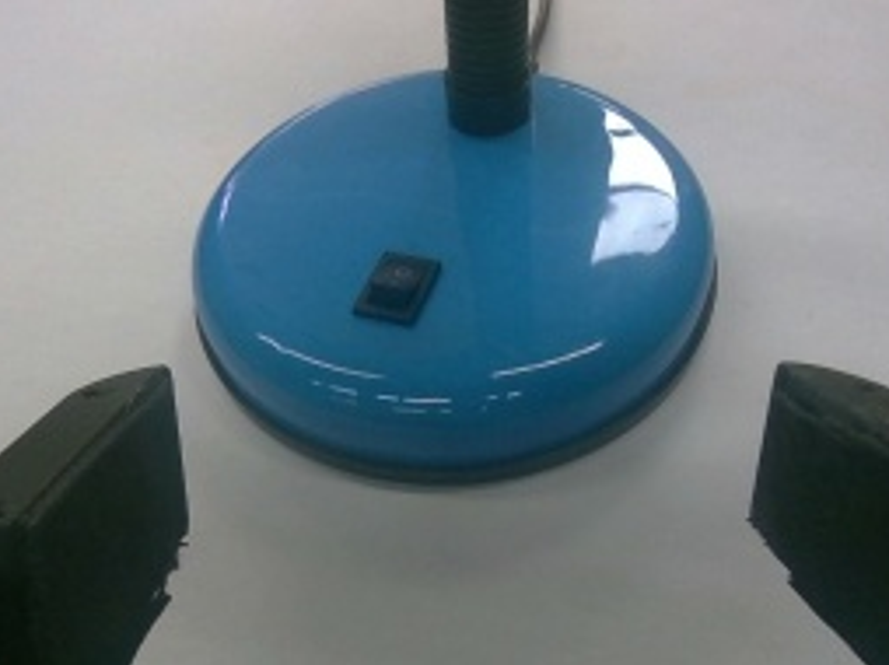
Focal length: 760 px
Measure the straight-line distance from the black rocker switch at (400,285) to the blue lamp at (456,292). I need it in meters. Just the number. 0.014
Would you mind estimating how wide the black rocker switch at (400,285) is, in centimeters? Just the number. 1.4
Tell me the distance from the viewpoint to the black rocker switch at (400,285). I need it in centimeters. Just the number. 17.6
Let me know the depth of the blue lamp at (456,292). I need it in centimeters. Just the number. 17.9
